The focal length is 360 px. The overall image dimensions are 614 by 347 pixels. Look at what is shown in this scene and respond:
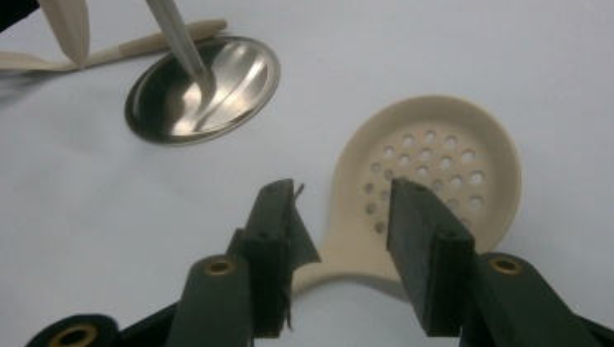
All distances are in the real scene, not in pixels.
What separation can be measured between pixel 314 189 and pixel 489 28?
0.699 ft

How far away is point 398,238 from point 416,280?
1.5cm

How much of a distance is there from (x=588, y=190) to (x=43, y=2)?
1.250 feet

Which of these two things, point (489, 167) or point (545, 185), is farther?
point (545, 185)

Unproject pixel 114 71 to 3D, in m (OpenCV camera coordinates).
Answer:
(-0.199, -0.105, 0.375)

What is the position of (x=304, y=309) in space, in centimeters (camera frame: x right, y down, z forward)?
(-0.1, 7.5, 19.7)

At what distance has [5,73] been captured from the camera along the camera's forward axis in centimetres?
41.1

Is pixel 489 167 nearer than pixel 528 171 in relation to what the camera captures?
Yes

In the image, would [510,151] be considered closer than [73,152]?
Yes

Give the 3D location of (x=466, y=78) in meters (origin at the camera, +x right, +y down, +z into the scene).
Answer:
(0.124, -0.074, 0.278)

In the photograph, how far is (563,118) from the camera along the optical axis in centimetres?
24.0

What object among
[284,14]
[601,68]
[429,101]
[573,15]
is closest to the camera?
[429,101]

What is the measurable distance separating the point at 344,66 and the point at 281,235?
0.857 ft

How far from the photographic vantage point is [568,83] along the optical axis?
0.842 ft

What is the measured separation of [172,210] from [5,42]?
15.64 inches

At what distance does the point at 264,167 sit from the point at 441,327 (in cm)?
20.0

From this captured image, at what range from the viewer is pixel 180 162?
280 mm

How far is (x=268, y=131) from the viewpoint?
283mm

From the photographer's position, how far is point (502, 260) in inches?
2.72

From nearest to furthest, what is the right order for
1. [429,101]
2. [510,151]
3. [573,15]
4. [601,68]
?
[510,151], [429,101], [601,68], [573,15]

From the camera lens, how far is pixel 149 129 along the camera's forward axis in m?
0.30

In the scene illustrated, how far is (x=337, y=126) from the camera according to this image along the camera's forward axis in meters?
0.27

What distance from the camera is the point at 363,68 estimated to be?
1.007 feet
